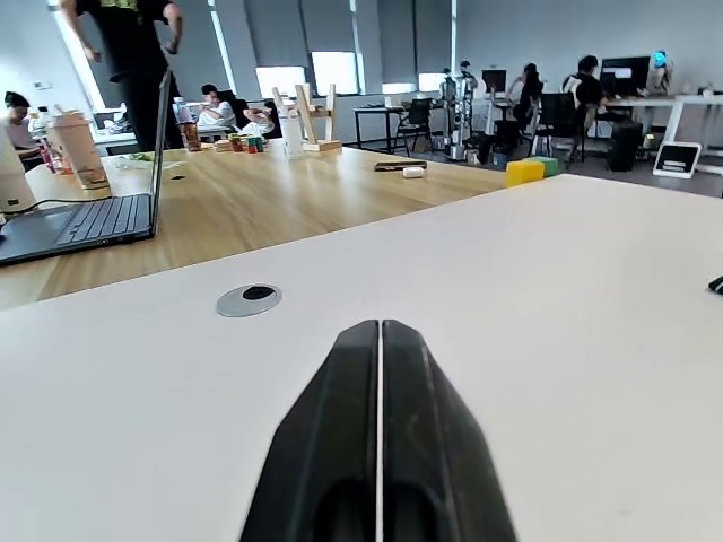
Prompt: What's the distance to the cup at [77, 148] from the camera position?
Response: It's about 0.818 m away.

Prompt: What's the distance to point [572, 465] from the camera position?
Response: It's about 0.168 m away.

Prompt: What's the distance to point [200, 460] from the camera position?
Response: It's about 0.184 m away.

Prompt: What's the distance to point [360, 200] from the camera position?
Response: It's about 0.634 m away.

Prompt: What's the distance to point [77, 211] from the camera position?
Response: It's about 0.606 m away.

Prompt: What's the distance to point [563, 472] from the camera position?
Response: It's about 0.165 m away.

